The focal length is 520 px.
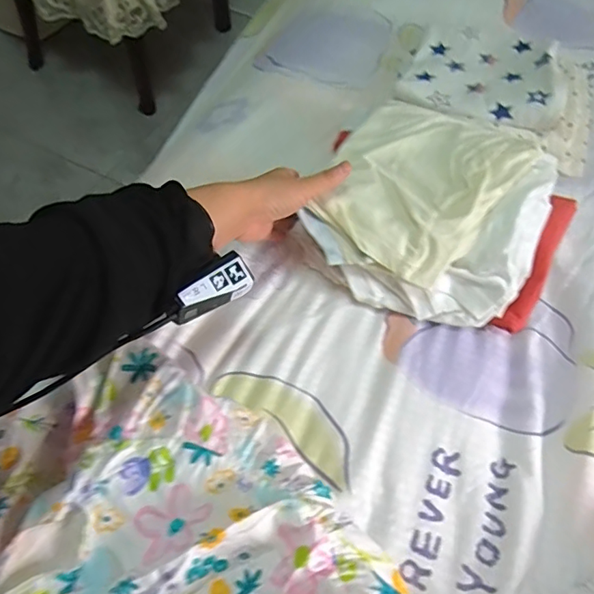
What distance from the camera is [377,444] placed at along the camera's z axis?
46.9 centimetres

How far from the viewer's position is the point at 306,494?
40.5 centimetres

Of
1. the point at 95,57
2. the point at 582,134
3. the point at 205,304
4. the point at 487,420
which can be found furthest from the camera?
the point at 95,57

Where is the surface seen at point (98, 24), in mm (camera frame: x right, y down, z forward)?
(-430, -591, 1131)

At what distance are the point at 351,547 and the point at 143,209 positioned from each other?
28.5 cm

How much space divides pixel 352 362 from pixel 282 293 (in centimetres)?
10.8

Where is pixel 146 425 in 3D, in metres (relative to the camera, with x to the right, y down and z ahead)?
(-0.126, 0.108, 0.436)

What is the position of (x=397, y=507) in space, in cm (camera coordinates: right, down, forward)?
(8.5, 17.9, 44.2)

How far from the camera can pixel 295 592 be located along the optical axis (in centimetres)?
36.4

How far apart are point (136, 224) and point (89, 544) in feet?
0.787

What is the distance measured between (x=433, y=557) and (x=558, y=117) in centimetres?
51.0

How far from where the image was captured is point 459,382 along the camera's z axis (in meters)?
0.508

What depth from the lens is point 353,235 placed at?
1.654ft

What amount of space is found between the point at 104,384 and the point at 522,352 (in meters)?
0.404

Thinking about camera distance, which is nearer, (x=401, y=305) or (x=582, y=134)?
(x=401, y=305)

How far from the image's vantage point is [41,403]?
0.451m

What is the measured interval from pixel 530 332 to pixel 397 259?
0.167 metres

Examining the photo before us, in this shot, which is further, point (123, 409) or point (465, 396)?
point (465, 396)

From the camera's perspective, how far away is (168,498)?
0.407 meters

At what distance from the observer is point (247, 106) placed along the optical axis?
0.707 meters

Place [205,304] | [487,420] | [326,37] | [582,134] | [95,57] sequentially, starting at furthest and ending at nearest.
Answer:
[95,57] > [326,37] > [582,134] > [487,420] > [205,304]

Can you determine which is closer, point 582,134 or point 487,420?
point 487,420

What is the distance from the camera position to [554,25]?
77.7cm
